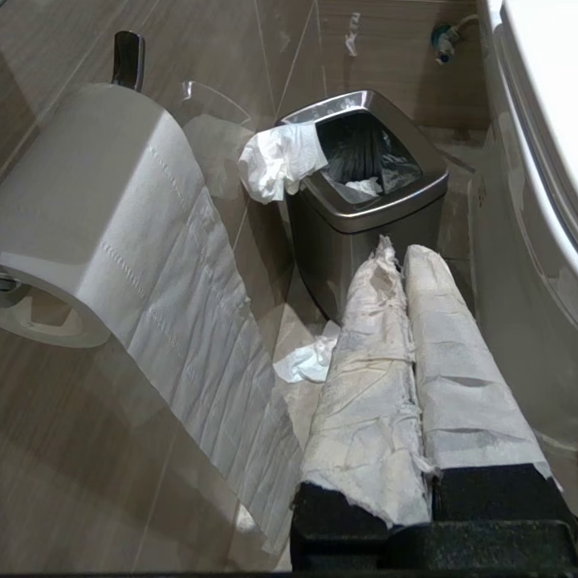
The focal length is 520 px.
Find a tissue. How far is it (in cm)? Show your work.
Pixel: (283, 155)
Opposite edges: (240, 176), (321, 148)
Size in pixels = sqrt((321 - 240)^2 + (176 - 148)^2) = 86 px
True size: about 10.8 cm
Depth = focal length * true size / size in pixels = 520 * 10.8 / 86 = 65.3 cm
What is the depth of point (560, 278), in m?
0.452
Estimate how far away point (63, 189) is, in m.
0.205
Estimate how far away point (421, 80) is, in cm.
112.1
